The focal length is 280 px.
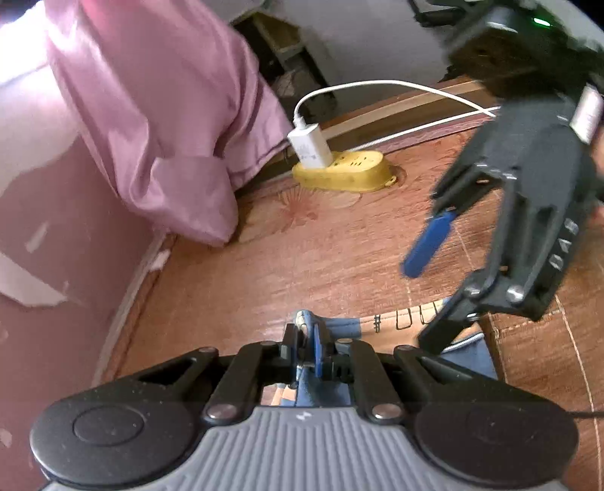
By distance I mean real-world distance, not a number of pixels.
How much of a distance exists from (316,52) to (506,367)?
1.500 m

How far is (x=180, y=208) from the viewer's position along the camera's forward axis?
418mm

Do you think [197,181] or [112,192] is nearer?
[197,181]

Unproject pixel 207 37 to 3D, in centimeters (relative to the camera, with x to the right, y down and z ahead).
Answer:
(-21.1, -48.6, 43.1)

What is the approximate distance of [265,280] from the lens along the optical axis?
33.7 centimetres

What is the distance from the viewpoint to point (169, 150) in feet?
1.442

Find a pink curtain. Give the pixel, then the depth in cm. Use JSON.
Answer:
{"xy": [162, 125], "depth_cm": 43.2}

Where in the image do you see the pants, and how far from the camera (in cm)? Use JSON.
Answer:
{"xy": [468, 355], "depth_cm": 16.9}

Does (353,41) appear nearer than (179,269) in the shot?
No

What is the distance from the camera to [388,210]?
316mm

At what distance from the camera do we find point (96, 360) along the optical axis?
0.395 meters

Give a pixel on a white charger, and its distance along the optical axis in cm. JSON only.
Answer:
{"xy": [310, 145], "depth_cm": 36.7}

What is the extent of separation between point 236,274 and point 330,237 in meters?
0.138

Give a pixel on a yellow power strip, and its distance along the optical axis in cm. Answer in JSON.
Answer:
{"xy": [341, 174], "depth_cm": 36.6}

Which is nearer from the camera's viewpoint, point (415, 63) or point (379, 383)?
point (379, 383)

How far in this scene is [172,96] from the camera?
0.437m

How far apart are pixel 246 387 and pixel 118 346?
1.537 feet

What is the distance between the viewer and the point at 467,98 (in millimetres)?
363

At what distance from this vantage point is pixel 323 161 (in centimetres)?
38.3

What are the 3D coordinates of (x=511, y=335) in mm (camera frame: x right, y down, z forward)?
(155, 54, 164)

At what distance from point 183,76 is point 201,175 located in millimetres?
240
